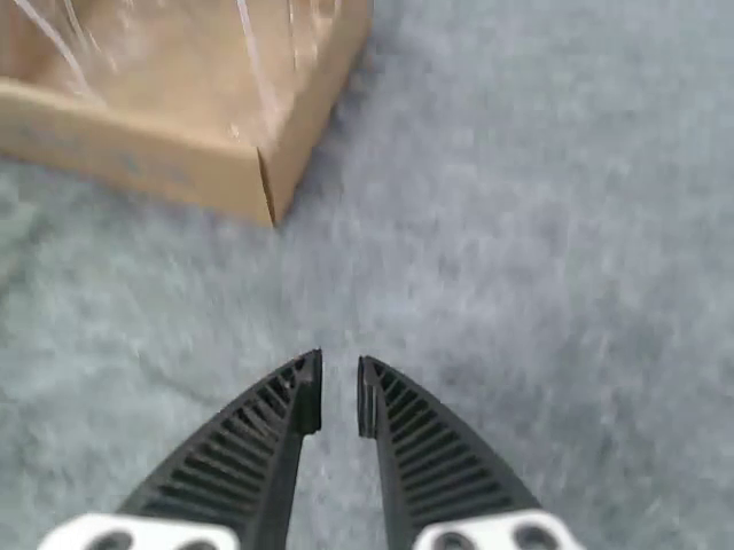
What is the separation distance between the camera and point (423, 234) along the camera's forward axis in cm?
24.8

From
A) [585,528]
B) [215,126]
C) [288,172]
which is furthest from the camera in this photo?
[215,126]

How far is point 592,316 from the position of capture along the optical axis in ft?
0.769

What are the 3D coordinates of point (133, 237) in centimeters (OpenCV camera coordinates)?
(-11.1, -1.7, 23.7)

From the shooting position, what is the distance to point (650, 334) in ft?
0.768

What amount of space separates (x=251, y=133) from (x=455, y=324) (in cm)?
14.6

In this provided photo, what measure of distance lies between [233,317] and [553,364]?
5.43 inches

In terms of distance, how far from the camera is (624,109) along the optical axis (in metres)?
0.306

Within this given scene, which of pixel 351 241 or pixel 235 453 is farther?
pixel 351 241

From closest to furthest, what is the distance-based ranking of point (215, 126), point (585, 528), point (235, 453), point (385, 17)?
point (235, 453) < point (585, 528) < point (215, 126) < point (385, 17)

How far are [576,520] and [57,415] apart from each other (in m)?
0.199

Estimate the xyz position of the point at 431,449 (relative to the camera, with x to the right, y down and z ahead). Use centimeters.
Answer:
(1.0, 3.3, 9.8)

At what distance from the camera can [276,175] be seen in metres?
0.212

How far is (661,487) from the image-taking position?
200 millimetres

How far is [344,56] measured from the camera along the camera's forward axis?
269mm

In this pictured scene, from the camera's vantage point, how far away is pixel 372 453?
19.9 cm

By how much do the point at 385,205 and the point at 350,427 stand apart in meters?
0.109

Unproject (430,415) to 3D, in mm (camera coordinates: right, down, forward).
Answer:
(11, 29, 107)

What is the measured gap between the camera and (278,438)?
9.8 centimetres

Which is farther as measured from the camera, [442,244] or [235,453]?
[442,244]

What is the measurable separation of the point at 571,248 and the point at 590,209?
0.094 ft

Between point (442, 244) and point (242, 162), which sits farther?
point (442, 244)

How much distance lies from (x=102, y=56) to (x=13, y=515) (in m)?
0.237
